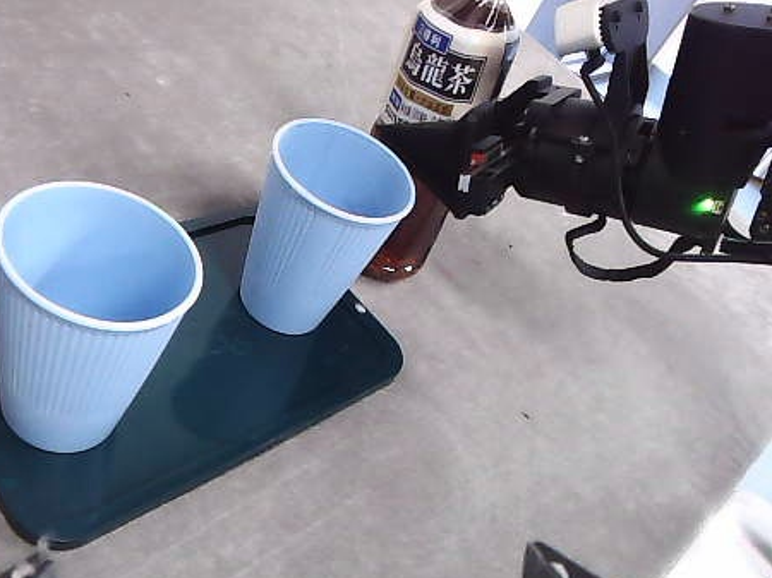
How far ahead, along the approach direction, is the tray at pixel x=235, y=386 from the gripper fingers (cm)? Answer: 31.0
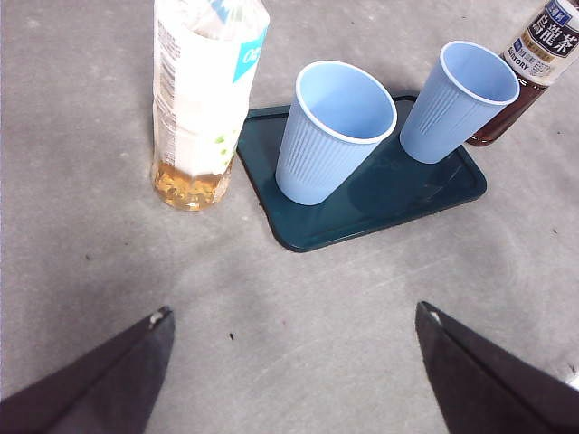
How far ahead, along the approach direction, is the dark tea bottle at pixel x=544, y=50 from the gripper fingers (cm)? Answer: 32.6
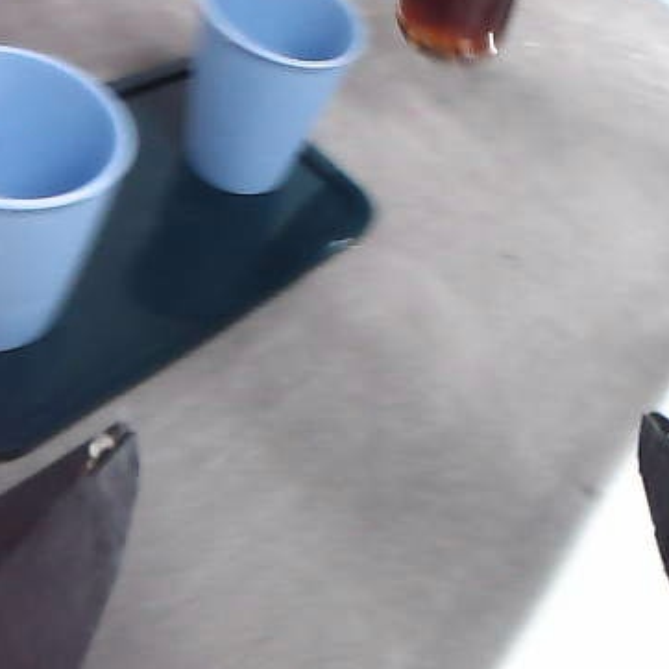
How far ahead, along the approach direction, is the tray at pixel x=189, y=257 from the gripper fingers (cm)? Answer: 29.9
